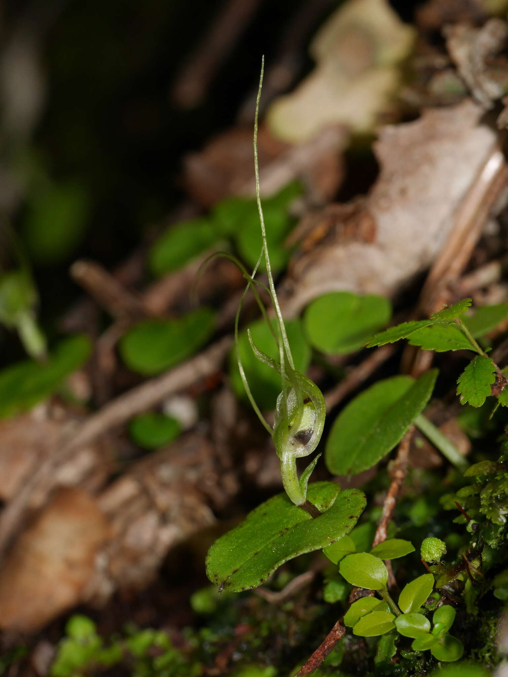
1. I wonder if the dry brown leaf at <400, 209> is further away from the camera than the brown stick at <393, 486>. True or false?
true
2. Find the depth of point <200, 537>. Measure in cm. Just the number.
16.8
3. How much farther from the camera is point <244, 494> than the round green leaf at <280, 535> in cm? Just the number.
5.8
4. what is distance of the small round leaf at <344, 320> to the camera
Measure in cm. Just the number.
15.7
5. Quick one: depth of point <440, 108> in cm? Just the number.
16.7
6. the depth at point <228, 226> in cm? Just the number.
21.6
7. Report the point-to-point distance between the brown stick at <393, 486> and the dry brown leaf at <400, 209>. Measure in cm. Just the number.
6.4
